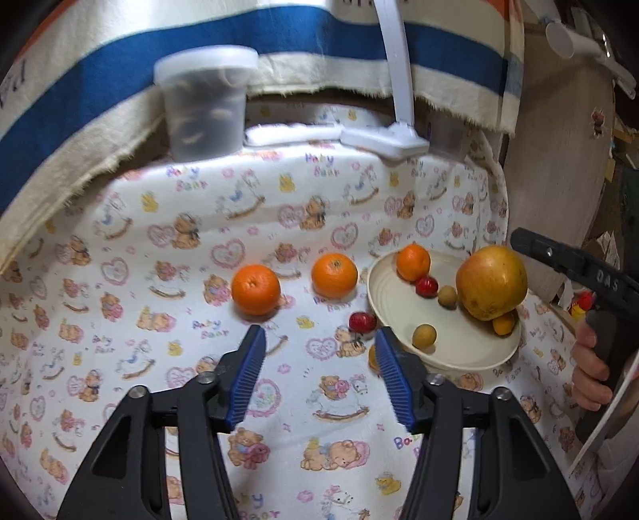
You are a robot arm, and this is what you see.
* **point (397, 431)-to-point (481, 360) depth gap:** 43 mm
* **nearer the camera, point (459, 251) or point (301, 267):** point (301, 267)
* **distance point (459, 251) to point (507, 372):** 205 mm
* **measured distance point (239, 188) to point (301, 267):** 115 mm
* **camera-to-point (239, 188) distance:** 208 mm
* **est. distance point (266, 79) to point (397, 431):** 349 mm
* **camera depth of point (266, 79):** 201 mm
